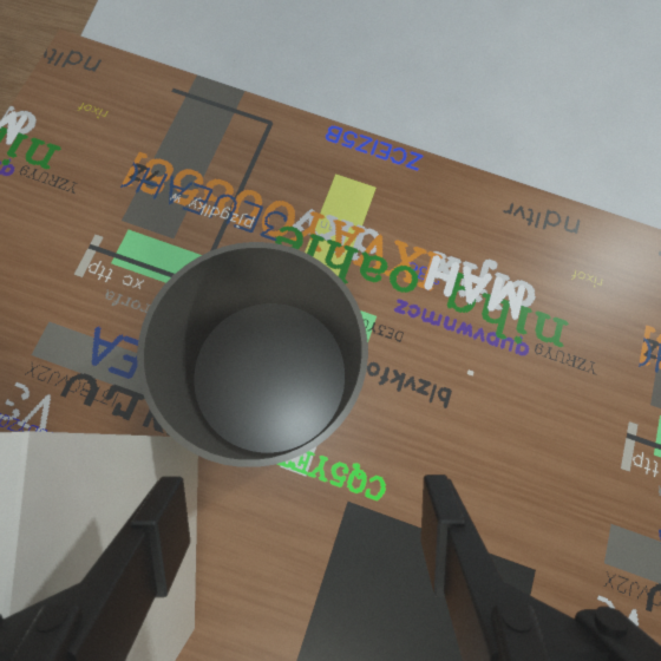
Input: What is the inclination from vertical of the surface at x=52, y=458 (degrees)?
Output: 0
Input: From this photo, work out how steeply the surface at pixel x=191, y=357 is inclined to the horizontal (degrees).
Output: 88
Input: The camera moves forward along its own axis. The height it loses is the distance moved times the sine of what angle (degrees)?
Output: 76
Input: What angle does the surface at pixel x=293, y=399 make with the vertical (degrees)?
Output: 90
